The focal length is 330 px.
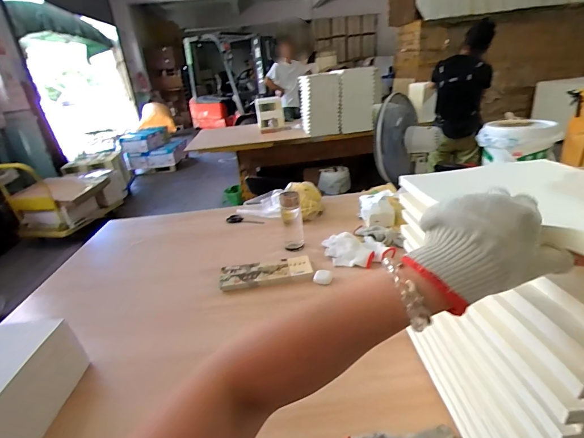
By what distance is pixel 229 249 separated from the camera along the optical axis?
114.9 cm

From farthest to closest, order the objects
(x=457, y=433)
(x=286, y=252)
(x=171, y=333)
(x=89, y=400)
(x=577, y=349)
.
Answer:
(x=286, y=252) → (x=171, y=333) → (x=89, y=400) → (x=457, y=433) → (x=577, y=349)

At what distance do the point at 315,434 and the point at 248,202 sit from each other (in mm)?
985

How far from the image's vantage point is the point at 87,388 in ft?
2.281

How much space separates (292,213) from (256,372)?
772 mm

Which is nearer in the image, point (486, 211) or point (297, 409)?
point (486, 211)

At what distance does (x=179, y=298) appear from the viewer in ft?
2.992

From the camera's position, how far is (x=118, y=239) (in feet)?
4.283

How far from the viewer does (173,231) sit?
135.0 centimetres

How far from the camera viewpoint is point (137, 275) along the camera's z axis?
1341 mm

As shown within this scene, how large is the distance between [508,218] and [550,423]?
0.656ft

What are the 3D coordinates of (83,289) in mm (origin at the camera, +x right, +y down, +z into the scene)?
(-748, 253, 1187)

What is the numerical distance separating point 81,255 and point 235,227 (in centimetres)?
54.9

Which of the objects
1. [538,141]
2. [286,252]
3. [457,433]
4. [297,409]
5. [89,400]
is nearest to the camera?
[457,433]

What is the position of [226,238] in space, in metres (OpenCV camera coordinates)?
(-0.241, 0.071, 1.212)

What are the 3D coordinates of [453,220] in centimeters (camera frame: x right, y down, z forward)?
(13.4, 0.1, 27.5)

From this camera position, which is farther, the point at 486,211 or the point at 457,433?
the point at 457,433

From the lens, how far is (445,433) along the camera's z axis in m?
0.512

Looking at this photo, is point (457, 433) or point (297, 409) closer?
point (457, 433)

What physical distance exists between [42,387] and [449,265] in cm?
71.4

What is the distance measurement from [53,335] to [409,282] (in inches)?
26.80

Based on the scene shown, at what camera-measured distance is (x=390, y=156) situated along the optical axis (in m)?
1.548

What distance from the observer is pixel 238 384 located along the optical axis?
26.3 centimetres
